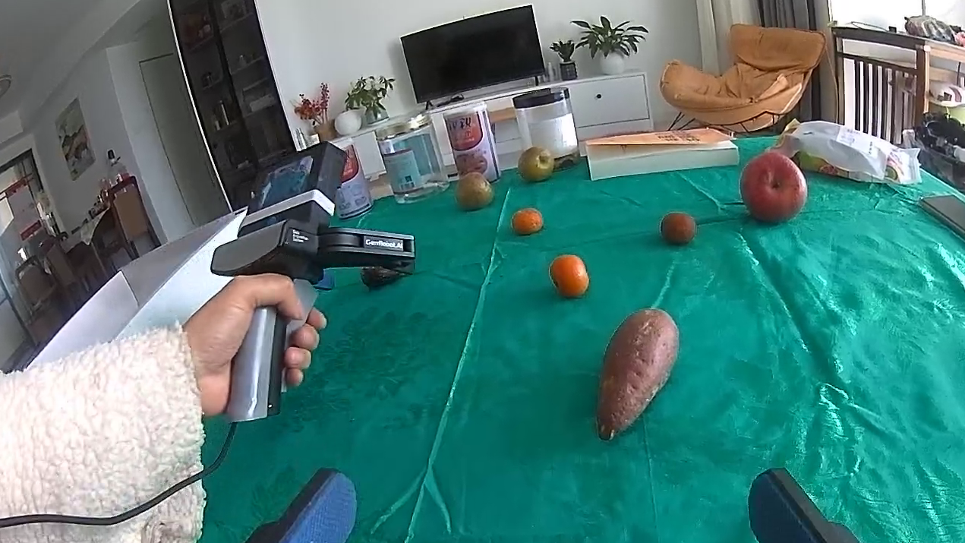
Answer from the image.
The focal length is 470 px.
[request] The sweet potato @ (638, 370) needs to end up where the red apple @ (772, 187) is; how far left/right, up/down and forward/back should it go by the camera's axes?
[reply] Right by 16.1 centimetres / up by 15.6 centimetres / forward by 14.2 centimetres.
[request] In this gripper camera view, is the sweet potato too wide to fit between fingers that open to 5 centimetres? (Y/N)
[reply] N.
